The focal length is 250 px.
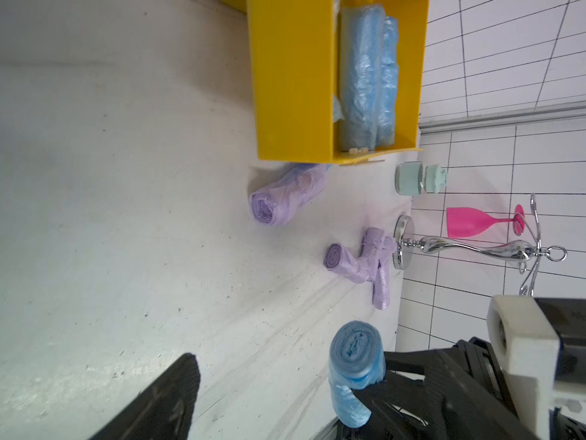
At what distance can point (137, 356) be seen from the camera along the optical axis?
184mm

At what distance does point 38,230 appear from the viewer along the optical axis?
0.461ft

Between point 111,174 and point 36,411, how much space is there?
0.131 m

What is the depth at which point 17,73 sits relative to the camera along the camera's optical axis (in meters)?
0.131

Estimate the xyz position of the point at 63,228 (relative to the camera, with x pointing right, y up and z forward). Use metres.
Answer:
(-0.131, -0.004, 0.148)

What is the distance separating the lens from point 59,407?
0.153 meters

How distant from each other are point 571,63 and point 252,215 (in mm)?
738

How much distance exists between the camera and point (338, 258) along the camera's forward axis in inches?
14.30

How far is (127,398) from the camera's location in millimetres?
180

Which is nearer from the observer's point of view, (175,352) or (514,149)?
(175,352)

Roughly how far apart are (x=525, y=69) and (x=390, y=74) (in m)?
0.549

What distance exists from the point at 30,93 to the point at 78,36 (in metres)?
0.040

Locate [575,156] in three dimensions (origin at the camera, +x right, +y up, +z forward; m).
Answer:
(0.717, 0.151, 0.589)

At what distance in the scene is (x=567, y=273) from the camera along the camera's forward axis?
1.848ft

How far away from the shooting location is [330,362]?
0.173 meters

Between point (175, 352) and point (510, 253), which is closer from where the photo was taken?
point (175, 352)

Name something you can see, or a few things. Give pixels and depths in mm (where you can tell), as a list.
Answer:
- chrome stand (475, 248): 583 mm
- pink glass (471, 223)

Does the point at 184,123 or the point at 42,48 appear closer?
the point at 42,48
